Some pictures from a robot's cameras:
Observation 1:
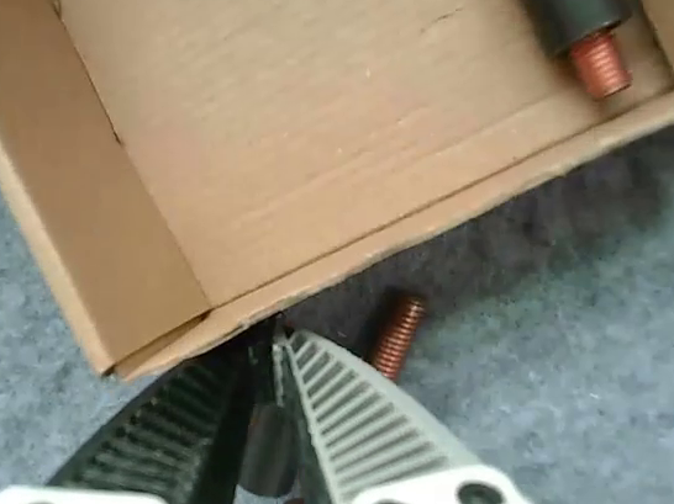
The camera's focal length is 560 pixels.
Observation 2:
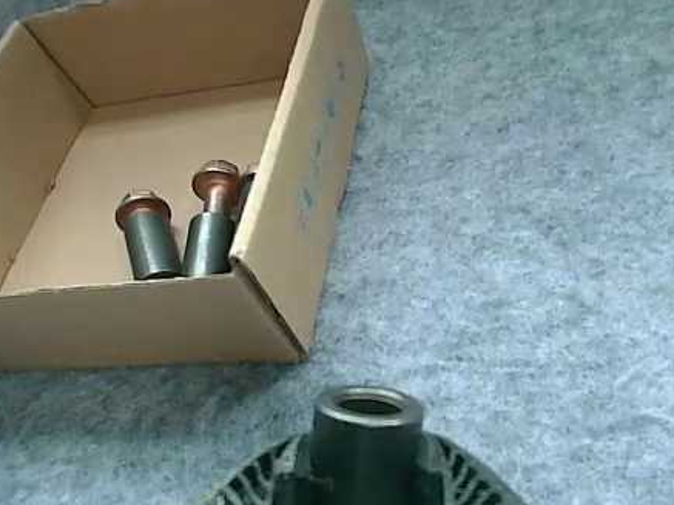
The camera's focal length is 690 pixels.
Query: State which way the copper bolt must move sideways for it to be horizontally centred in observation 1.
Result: left
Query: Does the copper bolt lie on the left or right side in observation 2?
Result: left
